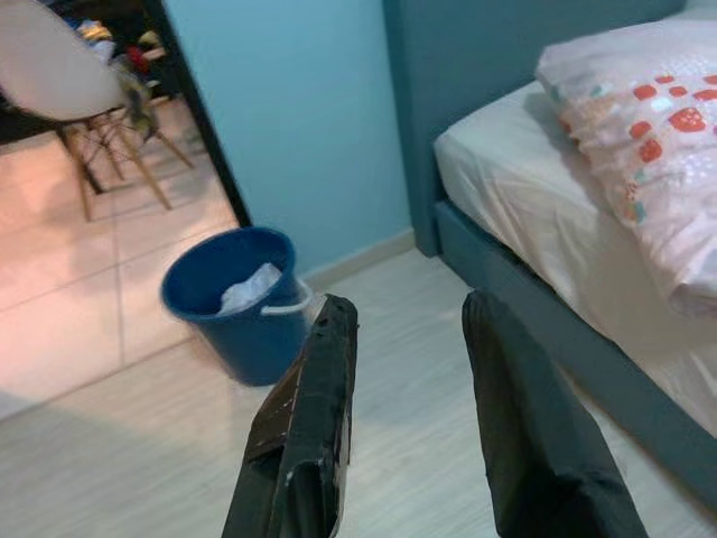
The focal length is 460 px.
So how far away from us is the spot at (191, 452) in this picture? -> It's roughly 98.0 cm from the lens.
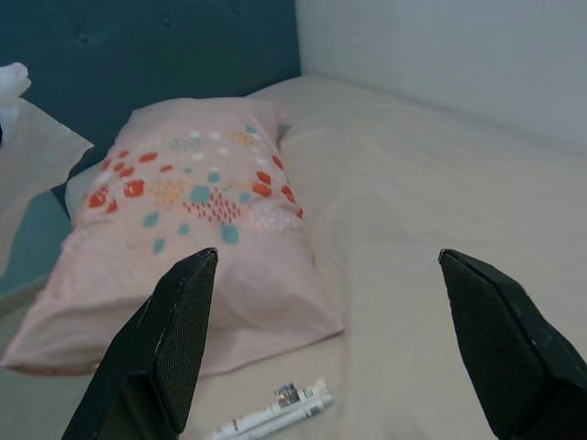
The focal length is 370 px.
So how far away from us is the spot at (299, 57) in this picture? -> It's roughly 127.6 cm from the lens.
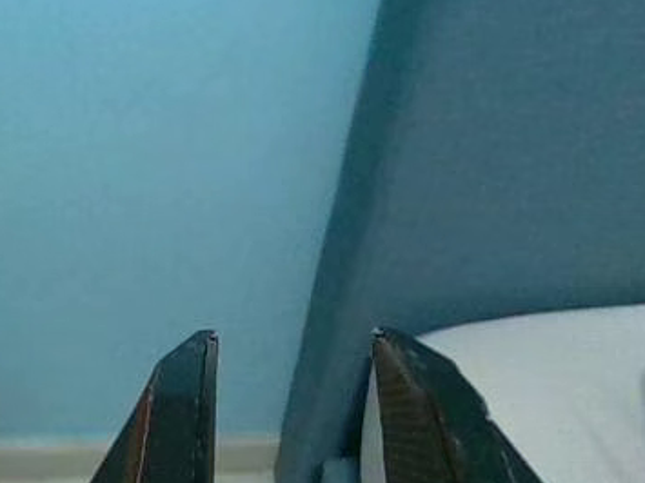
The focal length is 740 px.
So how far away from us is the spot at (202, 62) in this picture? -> It's roughly 55.6 cm from the lens.
